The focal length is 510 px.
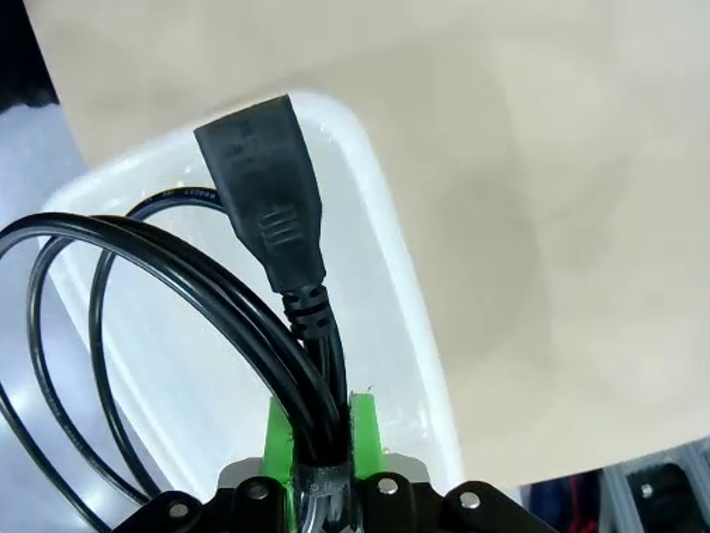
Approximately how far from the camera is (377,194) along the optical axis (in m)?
0.252

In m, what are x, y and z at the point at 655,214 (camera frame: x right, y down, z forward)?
(0.231, -0.043, 0.344)

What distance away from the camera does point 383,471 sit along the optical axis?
0.108 metres

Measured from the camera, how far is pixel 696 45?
0.948ft

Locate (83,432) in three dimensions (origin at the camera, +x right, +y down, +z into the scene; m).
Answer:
(-1.104, 0.668, 1.798)

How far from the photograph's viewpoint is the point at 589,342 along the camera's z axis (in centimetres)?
39.3

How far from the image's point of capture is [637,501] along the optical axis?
1.285 m

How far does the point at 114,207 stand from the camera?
1.092 ft

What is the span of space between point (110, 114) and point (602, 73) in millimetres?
364

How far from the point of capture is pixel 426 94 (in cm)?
33.1

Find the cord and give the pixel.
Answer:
[37,329]

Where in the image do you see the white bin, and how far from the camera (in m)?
[401, 274], 0.265 m

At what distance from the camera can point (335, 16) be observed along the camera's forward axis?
0.316 meters

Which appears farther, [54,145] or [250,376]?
[54,145]

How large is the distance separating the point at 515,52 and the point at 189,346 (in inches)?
13.04

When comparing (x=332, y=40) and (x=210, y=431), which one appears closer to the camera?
(x=332, y=40)

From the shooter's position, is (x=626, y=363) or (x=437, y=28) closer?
(x=437, y=28)

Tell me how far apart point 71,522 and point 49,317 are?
1343 millimetres

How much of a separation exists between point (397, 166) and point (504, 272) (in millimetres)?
114
